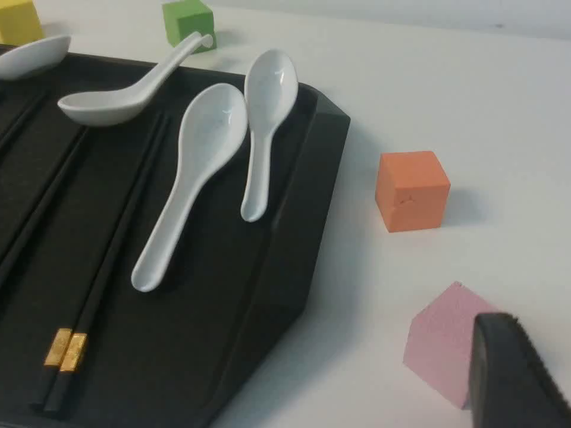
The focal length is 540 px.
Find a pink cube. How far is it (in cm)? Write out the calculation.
Position in the image: (440, 345)
Edge pixels: (430, 386), (465, 286)
Apparent span = √((465 − 430)² + (386 − 286)²) = 106 px
True span ≈ 5.1 cm
Depth = focal length × true span ÷ apparent span = 540 × 5.1 ÷ 106 = 26.0 cm
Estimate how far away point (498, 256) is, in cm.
32.6
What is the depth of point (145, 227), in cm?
33.5
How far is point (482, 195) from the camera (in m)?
0.371
